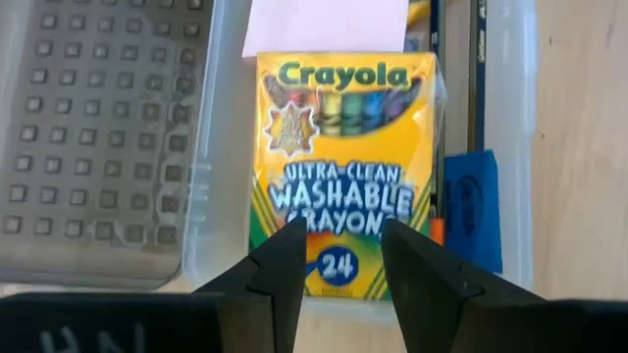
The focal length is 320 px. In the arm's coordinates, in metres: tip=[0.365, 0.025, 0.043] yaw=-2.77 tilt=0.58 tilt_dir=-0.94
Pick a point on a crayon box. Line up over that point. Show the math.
Crayon box: at (341, 172)
Where the gripper would land: (349, 236)
Error right in the image ≈ -0.001 m
Error up in the image ≈ 0.024 m
Image right, in the arm's axes = (cos(yaw), sin(yaw)) = (cos(-2.77), sin(-2.77)) = (-0.932, -0.363)
Image up, in the arm's axes = (-sin(yaw), cos(yaw)) = (0.363, -0.932)
Move = error right × image right + error up × image up = -0.001 × (-0.932, -0.363) + 0.024 × (0.363, -0.932) = (0.010, -0.022) m
Goal = tip + move = (0.365, 0.025) + (0.010, -0.022) = (0.375, 0.003) m
Length of the move = √(0.010² + (-0.022)²) = 0.024 m
Lined up to begin with (within 0.02 m)? 0.024 ≥ 0.02, so no
